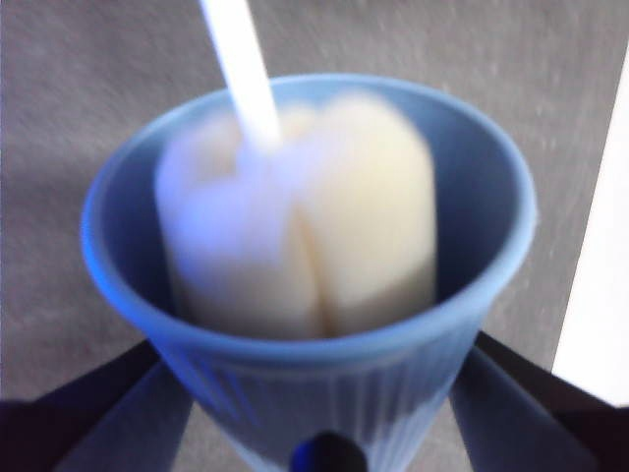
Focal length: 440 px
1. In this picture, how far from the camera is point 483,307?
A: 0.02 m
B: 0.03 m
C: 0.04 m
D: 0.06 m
D
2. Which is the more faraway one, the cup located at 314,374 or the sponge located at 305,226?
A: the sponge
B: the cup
A
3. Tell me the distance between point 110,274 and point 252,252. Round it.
0.03 m
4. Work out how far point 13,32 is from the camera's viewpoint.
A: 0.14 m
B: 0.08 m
A
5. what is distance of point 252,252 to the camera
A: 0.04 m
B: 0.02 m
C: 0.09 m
C
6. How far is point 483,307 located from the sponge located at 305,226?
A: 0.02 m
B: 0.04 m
B
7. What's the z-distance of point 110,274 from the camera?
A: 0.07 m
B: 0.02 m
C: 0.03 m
A
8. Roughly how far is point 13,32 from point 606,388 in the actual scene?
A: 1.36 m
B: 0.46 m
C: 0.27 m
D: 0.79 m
D
